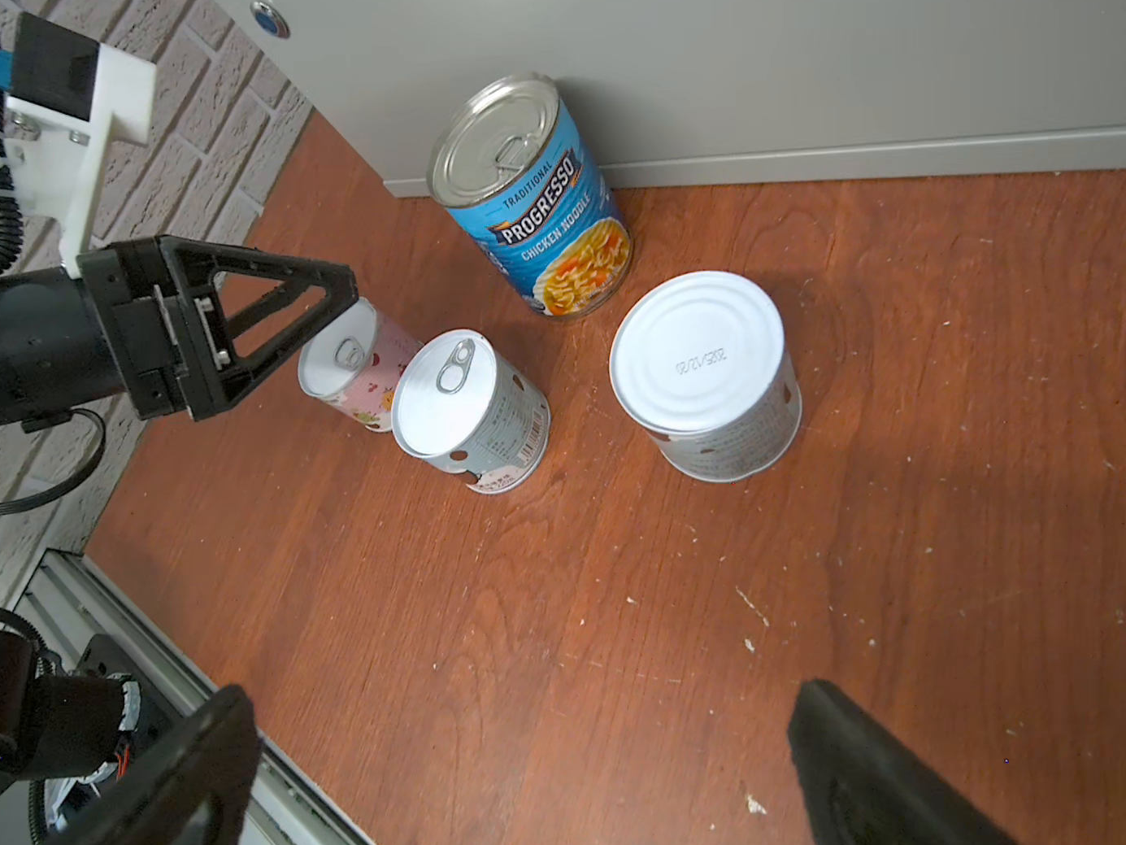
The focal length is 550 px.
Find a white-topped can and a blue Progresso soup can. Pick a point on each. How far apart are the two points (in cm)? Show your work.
White-topped can: at (355, 359), depth: about 37.1 cm
Blue Progresso soup can: at (518, 183), depth: about 27.6 cm
Offset in the image plane: about 13.4 cm
Depth offset = 37.1 - 27.6 = 9.5 cm
Distance = sqrt(offset in the image plane^2 + depth offset^2) = sqrt(13.4^2 + 9.5^2) = 16.4 cm
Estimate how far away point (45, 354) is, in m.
0.222
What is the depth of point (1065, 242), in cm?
23.8
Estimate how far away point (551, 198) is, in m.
0.290
